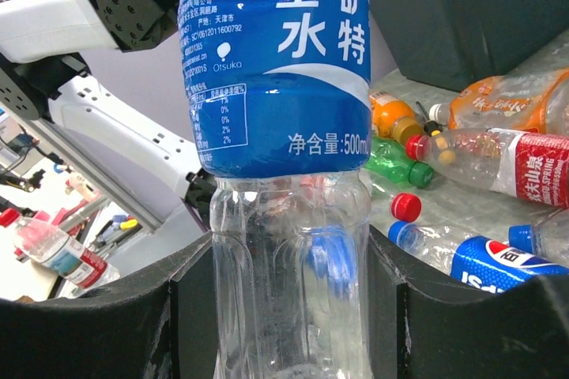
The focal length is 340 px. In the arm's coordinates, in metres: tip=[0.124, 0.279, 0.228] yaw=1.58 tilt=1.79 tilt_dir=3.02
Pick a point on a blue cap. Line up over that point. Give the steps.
Blue cap: pixel (520, 241)
Going straight down, the gripper lands: below the image
Gap right in the image ≈ 0.108 m
Gap up in the image ≈ 0.100 m
Image right, in the arm's axes = (cos(yaw), sin(yaw)) = (cos(1.58), sin(1.58)) = (-0.009, 1.000)
Image up, in the arm's axes = (-sin(yaw), cos(yaw)) = (-1.000, -0.009)
Move = gap right × image right + gap up × image up = 0.108 × (-0.009, 1.000) + 0.100 × (-1.000, -0.009) = (-0.101, 0.107) m
New position = tip + move = (0.124, 0.279) + (-0.101, 0.107) = (0.023, 0.386) m
Length of the move = √((-0.101)² + 0.107²) = 0.147 m
Already lined up (within 0.02 m)? 0.147 ≥ 0.02, so no
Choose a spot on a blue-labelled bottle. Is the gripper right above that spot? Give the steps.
Blue-labelled bottle: pixel (276, 53)
Going straight down, the gripper lands: below the image
Gap right in the image ≈ 0.035 m
Gap up in the image ≈ -0.011 m (measured in the arm's xy plane; from this camera angle, the point appears above the landing spot)
Image right, in the arm's axes = (cos(yaw), sin(yaw)) = (cos(1.58), sin(1.58)) = (-0.009, 1.000)
Image up, in the arm's axes = (-sin(yaw), cos(yaw)) = (-1.000, -0.009)
Move = gap right × image right + gap up × image up = 0.035 × (-0.009, 1.000) + (-0.011) × (-1.000, -0.009) = (0.011, 0.035) m
New position = tip + move = (0.124, 0.279) + (0.011, 0.035) = (0.135, 0.314) m
Length of the move = √(0.011² + 0.035²) = 0.037 m
Lined up (within 0.02 m)? 0.037 ≥ 0.02, so no
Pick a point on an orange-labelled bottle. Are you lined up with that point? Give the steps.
Orange-labelled bottle: pixel (397, 125)
Going straight down, the gripper lands: below the image
Gap right in the image ≈ 0.056 m
Gap up in the image ≈ 0.358 m
Image right, in the arm's axes = (cos(yaw), sin(yaw)) = (cos(1.58), sin(1.58)) = (-0.009, 1.000)
Image up, in the arm's axes = (-sin(yaw), cos(yaw)) = (-1.000, -0.009)
Move = gap right × image right + gap up × image up = 0.056 × (-0.009, 1.000) + 0.358 × (-1.000, -0.009) = (-0.359, 0.053) m
New position = tip + move = (0.124, 0.279) + (-0.359, 0.053) = (-0.235, 0.332) m
Length of the move = √((-0.359)² + 0.053²) = 0.363 m
Lined up (within 0.02 m)? 0.363 ≥ 0.02, so no
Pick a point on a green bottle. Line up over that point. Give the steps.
Green bottle: pixel (390, 162)
Going straight down, the gripper lands: below the image
Gap right in the image ≈ 0.030 m
Gap up in the image ≈ 0.277 m
Image right, in the arm's axes = (cos(yaw), sin(yaw)) = (cos(1.58), sin(1.58)) = (-0.009, 1.000)
Image up, in the arm's axes = (-sin(yaw), cos(yaw)) = (-1.000, -0.009)
Move = gap right × image right + gap up × image up = 0.030 × (-0.009, 1.000) + 0.277 × (-1.000, -0.009) = (-0.277, 0.028) m
New position = tip + move = (0.124, 0.279) + (-0.277, 0.028) = (-0.153, 0.307) m
Length of the move = √((-0.277)² + 0.028²) = 0.278 m
Already lined up (within 0.02 m)? 0.278 ≥ 0.02, so no
